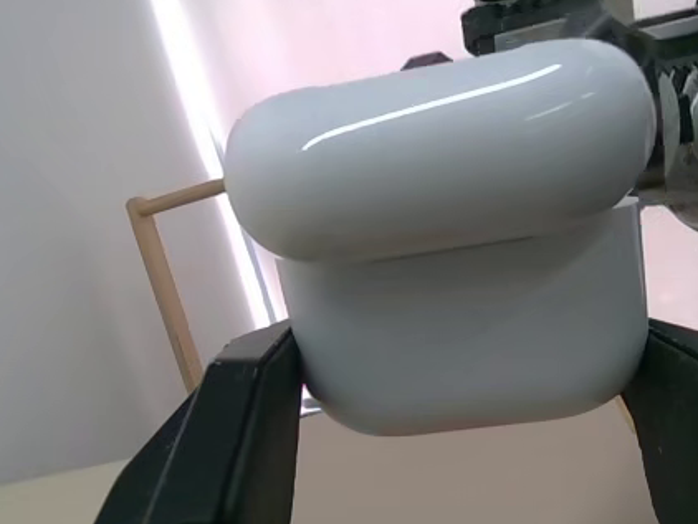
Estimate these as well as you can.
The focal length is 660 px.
Estimate depth: the spot at pixel (x=639, y=374).

Around 8.9 cm.

Estimate depth: the spot at pixel (x=257, y=387).

Around 7.7 cm.

Estimate depth: the spot at pixel (x=463, y=351).

Around 8.8 cm.

